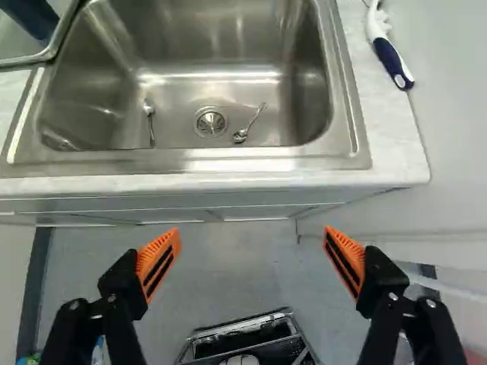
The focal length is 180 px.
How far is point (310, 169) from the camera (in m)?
0.289
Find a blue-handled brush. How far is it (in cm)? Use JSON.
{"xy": [377, 28], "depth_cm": 34.0}
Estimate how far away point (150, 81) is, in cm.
55.8
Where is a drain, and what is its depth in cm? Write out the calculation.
Pixel: (210, 125)
Edges: (195, 124), (227, 124)
Size in the image = 227 - 195 = 32 px
Physical size: about 9.7 cm
Distance from the camera = focal length * physical size / size in the image = 180 * 9.7 / 32 = 54.6 cm
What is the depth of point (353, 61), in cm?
34.1
